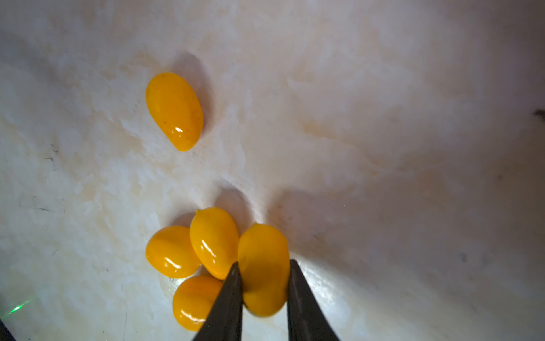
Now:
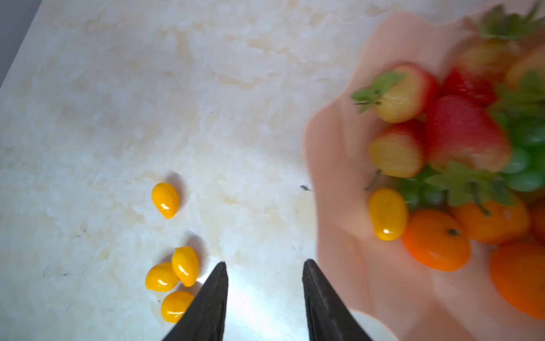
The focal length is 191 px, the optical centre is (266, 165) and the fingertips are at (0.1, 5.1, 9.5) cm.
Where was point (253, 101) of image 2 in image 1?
out of view
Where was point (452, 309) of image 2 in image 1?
out of view
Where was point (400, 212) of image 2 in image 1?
out of view
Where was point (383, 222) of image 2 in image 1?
out of view
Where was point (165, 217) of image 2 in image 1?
[177, 147]
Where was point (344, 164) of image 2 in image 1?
out of view
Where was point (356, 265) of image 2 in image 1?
out of view
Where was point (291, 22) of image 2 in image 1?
out of view
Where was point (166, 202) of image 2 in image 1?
[178, 119]
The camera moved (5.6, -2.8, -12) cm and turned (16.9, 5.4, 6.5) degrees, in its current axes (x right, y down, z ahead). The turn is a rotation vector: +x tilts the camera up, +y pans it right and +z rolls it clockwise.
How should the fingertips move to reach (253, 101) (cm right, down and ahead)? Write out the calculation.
In image 1: out of view, so can't triangulate
Estimated depth ≈ 23.1 cm
Right of the camera ≈ -1.5 cm
Down from the camera ≈ -7.2 cm
From the fingertips = (right, down, depth) − fingertips = (-1.5, -7.2, 23.1) − (0.1, 5.1, 9.5) = (-1.6, -12.3, 13.6) cm
If I closed now, would that point be between the fingertips? no
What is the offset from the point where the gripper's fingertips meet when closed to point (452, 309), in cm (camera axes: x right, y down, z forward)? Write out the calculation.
In image 1: out of view, so can't triangulate
Estimated depth ≈ 14.3 cm
Right of the camera ≈ 14.0 cm
Down from the camera ≈ 10.1 cm
From the fingertips = (right, down, depth) − fingertips = (14.0, 10.1, 14.3) − (0.1, 5.1, 9.5) = (13.9, 5.0, 4.8) cm
If I closed now, would that point be between the fingertips? no
